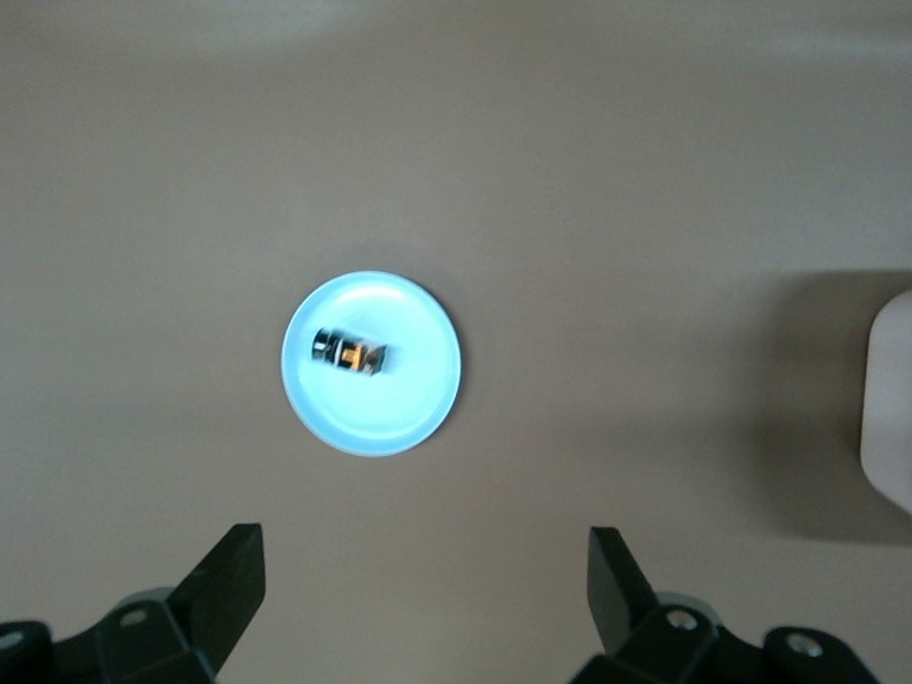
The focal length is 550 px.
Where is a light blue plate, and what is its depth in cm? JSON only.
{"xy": [378, 416], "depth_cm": 57.0}
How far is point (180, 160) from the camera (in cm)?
57.7
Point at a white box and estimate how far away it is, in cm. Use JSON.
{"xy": [891, 406], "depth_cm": 44.8}
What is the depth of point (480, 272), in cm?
54.6
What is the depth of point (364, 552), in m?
0.59
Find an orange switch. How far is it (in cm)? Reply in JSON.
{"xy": [352, 352], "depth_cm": 53.7}
